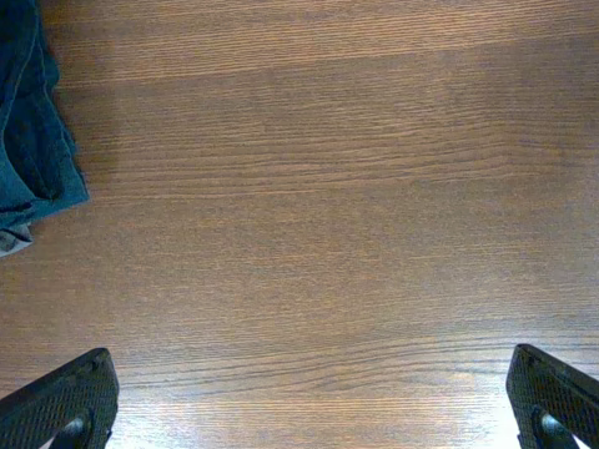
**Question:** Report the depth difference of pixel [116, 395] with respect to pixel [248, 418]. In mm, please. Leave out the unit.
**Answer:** -256

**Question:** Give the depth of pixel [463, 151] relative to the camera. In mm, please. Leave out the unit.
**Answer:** 323

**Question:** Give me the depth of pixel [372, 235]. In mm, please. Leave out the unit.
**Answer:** 334

